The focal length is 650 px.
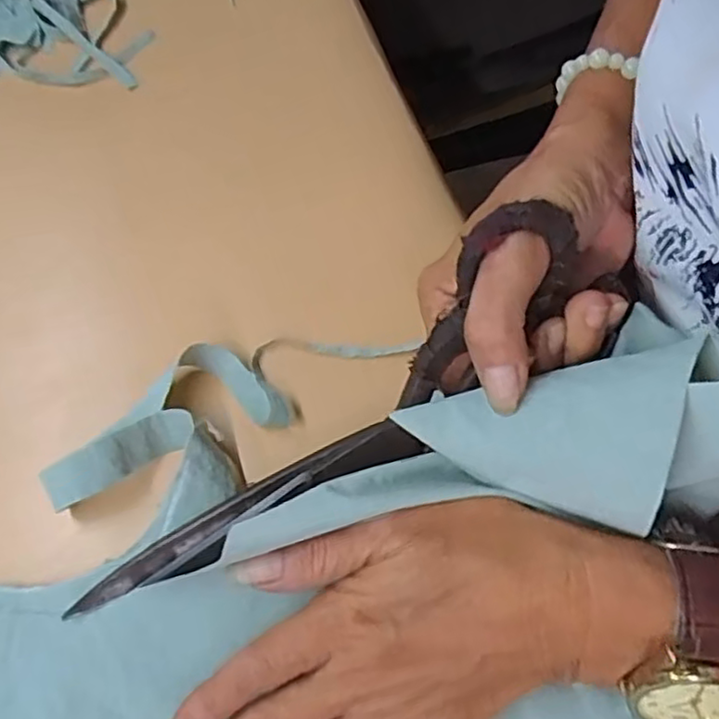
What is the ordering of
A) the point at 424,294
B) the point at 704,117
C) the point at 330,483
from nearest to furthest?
the point at 704,117 < the point at 330,483 < the point at 424,294

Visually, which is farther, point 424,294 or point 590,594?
point 424,294

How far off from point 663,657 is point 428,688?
7.1cm

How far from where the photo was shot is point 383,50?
0.520 meters

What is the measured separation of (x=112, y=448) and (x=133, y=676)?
0.271 ft

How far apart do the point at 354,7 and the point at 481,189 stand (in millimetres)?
438

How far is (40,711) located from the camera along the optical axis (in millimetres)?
241

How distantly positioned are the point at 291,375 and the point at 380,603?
11.0cm

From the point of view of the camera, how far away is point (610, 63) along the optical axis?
246 millimetres

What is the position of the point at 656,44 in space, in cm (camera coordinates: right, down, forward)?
(9.4, -9.9, 20.0)

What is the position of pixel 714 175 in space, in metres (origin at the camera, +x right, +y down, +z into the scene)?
(0.101, -0.053, 0.183)

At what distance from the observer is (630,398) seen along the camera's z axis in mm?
207

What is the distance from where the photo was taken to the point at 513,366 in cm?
21.4

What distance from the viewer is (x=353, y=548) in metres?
0.218

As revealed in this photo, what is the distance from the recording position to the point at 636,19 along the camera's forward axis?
24.6 cm

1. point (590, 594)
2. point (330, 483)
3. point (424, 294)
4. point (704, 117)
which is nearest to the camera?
point (704, 117)

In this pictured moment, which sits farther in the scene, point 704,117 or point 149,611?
point 149,611

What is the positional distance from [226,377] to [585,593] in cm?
16.3

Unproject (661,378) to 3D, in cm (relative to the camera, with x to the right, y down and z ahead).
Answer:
(9.5, 0.5, 20.6)

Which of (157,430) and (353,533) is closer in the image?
(353,533)

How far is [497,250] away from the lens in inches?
8.39

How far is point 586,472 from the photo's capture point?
0.208m

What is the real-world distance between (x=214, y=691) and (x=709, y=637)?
15.8cm
